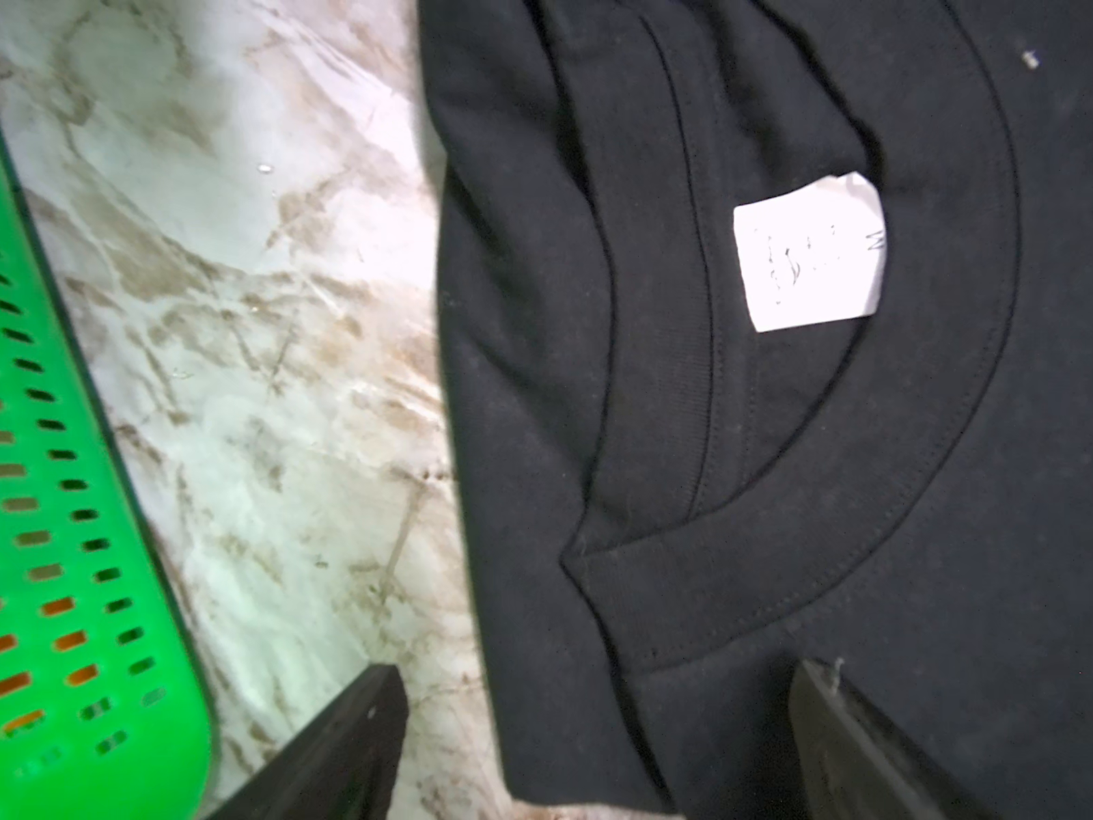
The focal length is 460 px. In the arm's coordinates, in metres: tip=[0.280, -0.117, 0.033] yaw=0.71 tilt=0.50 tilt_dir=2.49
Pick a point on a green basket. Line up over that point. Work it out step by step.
Green basket: pixel (80, 704)
Where the gripper would land: (610, 654)
Offset right in the picture ≈ -0.112 m
Offset up in the picture ≈ -0.006 m
Picture right, in the arm's axes = (cos(yaw), sin(yaw)) = (cos(0.71), sin(0.71)) = (0.758, 0.652)
Picture up, in the arm's axes = (-sin(yaw), cos(yaw)) = (-0.652, 0.758)
Move = offset right × picture right + offset up × picture up = -0.112 × (0.758, 0.652) + (-0.006) × (-0.652, 0.758) = (-0.081, -0.078) m
Target = tip + move = (0.280, -0.117) + (-0.081, -0.078) = (0.199, -0.195) m
Length of the move = √((-0.081)² + (-0.078)²) = 0.112 m
Lined up already (within 0.02 m)? 0.112 ≥ 0.02, so no
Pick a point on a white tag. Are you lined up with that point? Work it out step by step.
White tag: pixel (809, 234)
Where the gripper would land: (610, 654)
Offset right in the picture ≈ 0.046 m
Offset up in the picture ≈ 0.091 m
Picture right, in the arm's axes = (cos(yaw), sin(yaw)) = (cos(0.71), sin(0.71)) = (0.758, 0.652)
Picture up, in the arm's axes = (-sin(yaw), cos(yaw)) = (-0.652, 0.758)
Move = offset right × picture right + offset up × picture up = 0.046 × (0.758, 0.652) + 0.091 × (-0.652, 0.758) = (-0.024, 0.099) m
Target = tip + move = (0.280, -0.117) + (-0.024, 0.099) = (0.256, -0.018) m
Length of the move = √((-0.024)² + 0.099²) = 0.102 m
Lined up (within 0.02 m)? 0.102 ≥ 0.02, so no
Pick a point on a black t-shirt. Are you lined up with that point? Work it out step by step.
Black t-shirt: pixel (954, 490)
Where the gripper would land: (610, 654)
Offset right in the picture ≈ 0.074 m
Offset up in the picture ≈ 0.037 m
Picture right, in the arm's axes = (cos(yaw), sin(yaw)) = (cos(0.71), sin(0.71)) = (0.758, 0.652)
Picture up, in the arm's axes = (-sin(yaw), cos(yaw)) = (-0.652, 0.758)
Move = offset right × picture right + offset up × picture up = 0.074 × (0.758, 0.652) + 0.037 × (-0.652, 0.758) = (0.032, 0.076) m
Target = tip + move = (0.280, -0.117) + (0.032, 0.076) = (0.312, -0.041) m
Length of the move = √(0.032² + 0.076²) = 0.082 m
Lined up (within 0.02 m)? 0.082 ≥ 0.02, so no
